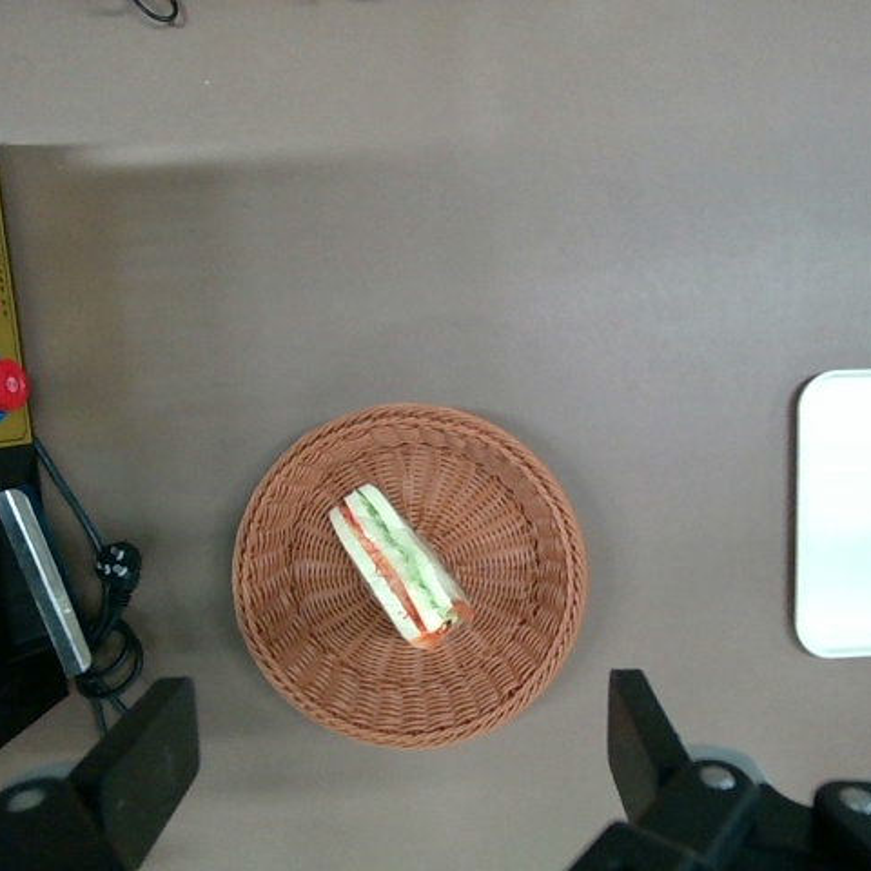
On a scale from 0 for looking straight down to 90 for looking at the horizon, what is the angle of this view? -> 5°
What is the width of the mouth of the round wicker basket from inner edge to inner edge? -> 27.5 centimetres
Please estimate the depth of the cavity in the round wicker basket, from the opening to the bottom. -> 4.6 centimetres
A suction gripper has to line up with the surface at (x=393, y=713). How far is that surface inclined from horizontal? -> 43°
